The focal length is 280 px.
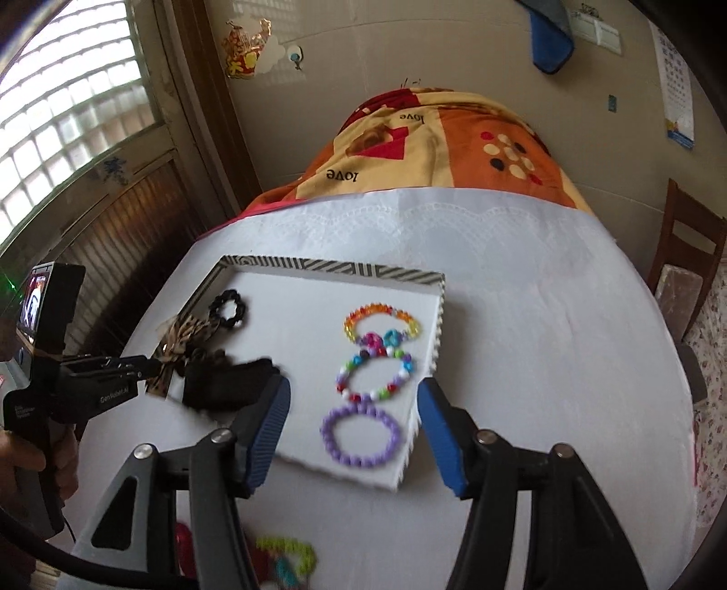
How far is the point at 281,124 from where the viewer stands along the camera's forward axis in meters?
0.62

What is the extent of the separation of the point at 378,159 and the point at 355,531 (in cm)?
51.1

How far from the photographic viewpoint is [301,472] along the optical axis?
0.22 m

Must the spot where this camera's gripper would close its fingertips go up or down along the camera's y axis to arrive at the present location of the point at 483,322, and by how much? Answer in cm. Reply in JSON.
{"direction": "up", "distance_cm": 2.2}

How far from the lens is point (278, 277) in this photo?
0.39m

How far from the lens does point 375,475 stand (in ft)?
0.68

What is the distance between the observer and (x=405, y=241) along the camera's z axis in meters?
0.36

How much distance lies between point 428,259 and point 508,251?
4.57 inches

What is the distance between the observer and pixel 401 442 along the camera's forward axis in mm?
223

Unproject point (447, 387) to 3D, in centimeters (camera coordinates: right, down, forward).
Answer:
(9.4, 7.6, 25.4)

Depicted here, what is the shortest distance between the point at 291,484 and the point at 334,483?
1.58 inches

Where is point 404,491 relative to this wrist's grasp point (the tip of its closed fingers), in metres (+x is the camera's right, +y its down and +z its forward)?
(0.044, 0.116, 0.066)

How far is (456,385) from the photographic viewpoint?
9.99 inches

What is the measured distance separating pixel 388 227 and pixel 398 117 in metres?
0.33

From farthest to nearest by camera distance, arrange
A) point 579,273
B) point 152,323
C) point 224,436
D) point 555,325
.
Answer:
point 152,323 → point 579,273 → point 555,325 → point 224,436

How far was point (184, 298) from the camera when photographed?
0.42m

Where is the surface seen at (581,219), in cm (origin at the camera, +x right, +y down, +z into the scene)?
(37.7, -14.8, 32.0)

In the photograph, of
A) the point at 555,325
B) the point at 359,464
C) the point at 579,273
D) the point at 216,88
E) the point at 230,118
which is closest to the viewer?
the point at 359,464

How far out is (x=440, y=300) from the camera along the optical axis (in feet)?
0.92

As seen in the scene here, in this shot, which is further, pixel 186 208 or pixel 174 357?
pixel 186 208

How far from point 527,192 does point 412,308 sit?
0.916 feet

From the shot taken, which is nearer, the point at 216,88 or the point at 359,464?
the point at 359,464

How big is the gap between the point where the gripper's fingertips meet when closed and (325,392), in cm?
15.1

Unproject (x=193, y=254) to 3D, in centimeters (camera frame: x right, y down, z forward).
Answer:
(-31.6, -11.1, 48.8)

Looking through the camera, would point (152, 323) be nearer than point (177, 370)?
No

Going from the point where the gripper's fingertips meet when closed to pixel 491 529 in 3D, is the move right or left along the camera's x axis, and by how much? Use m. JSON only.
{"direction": "right", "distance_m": 0.031}

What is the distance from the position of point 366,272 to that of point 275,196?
261 millimetres
